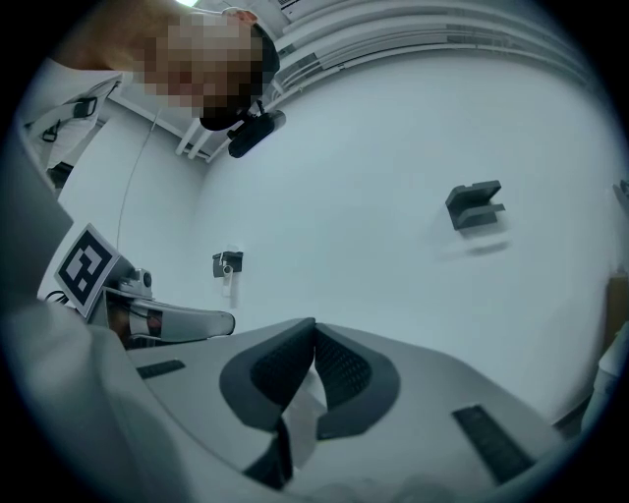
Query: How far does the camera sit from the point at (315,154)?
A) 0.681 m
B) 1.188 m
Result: A
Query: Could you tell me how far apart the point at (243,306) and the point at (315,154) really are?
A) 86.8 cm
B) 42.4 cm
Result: A
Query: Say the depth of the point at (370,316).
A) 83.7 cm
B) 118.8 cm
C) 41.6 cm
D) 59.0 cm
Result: C
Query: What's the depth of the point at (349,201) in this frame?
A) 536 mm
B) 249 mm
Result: A
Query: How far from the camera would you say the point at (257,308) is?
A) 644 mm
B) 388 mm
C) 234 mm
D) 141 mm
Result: A
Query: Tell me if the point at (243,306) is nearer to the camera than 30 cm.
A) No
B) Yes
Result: A
